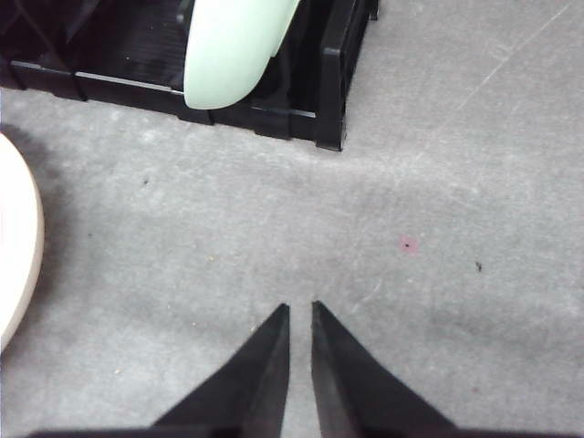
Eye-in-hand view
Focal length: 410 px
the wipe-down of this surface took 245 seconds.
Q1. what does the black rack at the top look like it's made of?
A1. it looks like it's made of shiny black plastic or coated metal.

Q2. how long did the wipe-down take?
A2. the wipe-down took 245 seconds.

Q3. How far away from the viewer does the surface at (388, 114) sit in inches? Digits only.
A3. 10.1

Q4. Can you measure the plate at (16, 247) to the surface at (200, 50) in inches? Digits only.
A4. 6.5

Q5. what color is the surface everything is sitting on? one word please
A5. grey

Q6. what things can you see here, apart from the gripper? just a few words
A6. a black rack, a pale green rounded item, a whitish round dish

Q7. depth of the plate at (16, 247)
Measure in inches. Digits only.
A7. 9.0

